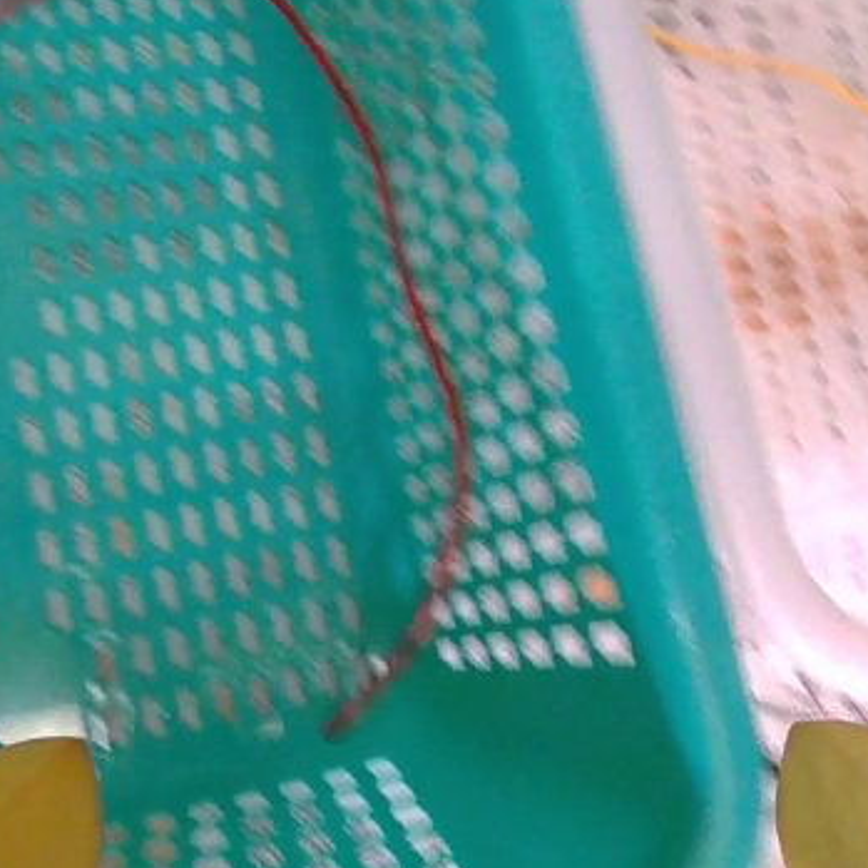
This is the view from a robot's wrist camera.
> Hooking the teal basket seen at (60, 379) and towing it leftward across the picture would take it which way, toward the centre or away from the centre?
away from the centre
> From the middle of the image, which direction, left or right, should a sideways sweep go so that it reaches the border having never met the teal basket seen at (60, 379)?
right
